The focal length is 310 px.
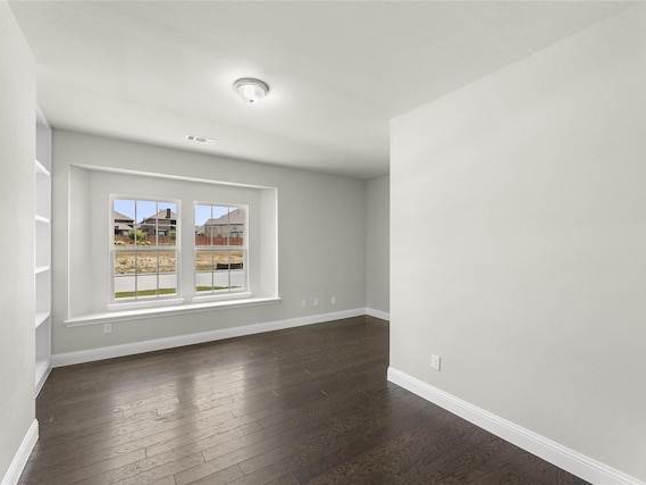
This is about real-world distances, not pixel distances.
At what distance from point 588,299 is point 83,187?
4.86 m

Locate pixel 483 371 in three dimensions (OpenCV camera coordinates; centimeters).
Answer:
(117, 94, 226)

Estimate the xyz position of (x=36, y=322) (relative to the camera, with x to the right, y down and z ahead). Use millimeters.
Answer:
(-2614, 726, 2778)

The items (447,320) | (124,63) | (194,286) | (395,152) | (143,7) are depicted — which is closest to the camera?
(143,7)

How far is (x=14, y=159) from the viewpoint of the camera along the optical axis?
66.4 inches

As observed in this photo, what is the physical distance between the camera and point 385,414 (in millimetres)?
2433

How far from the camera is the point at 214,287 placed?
4666 mm

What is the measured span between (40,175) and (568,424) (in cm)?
486

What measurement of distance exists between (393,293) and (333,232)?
8.44 ft

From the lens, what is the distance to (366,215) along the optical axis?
5.88 metres

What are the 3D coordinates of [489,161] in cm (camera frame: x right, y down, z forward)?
(120, -58, 223)

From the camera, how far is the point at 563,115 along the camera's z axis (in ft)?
6.11

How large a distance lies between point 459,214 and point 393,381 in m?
1.69

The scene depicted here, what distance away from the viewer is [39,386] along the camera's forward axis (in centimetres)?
275

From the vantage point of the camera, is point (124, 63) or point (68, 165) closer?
point (124, 63)

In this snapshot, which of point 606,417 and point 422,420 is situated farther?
point 422,420

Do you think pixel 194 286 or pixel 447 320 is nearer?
pixel 447 320

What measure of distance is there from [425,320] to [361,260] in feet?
10.4

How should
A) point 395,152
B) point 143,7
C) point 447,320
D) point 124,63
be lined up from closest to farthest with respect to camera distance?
point 143,7 → point 124,63 → point 447,320 → point 395,152

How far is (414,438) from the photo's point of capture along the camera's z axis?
6.97 ft

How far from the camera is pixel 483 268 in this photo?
2.28 meters

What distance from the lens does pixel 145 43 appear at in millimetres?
1887

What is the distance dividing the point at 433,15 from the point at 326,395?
2.84 m
